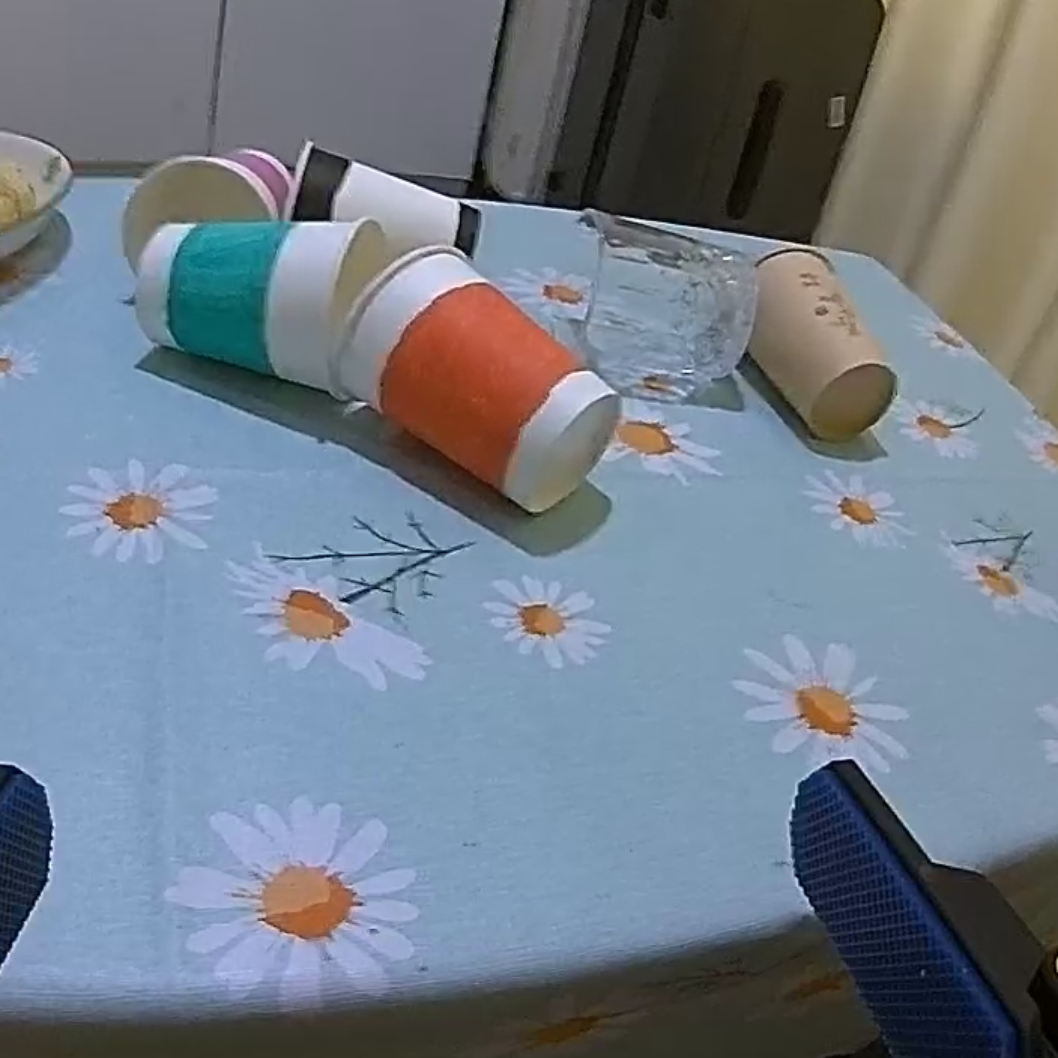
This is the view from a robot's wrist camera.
### Should I tell a person facing the camera to turn to their left from the orange-banded cup at (435, 349) to find the teal-banded cup at (251, 295)?
A. no
B. yes
A

### Were the photo reflected across its vertical midline, where would the teal-banded cup at (251, 295) end up, right or left?
A. right
B. left
A

### In a copy of this image mirrored top-to-bottom, is the tan paper cup at (810, 341) to the right or left of the orange-banded cup at (435, 349)?
A. left
B. right
B

### With pixel x increasing to the right, is the image centre's x minus the tan paper cup at (810, 341)'s x-coordinate positive or negative?
A. positive
B. negative
B

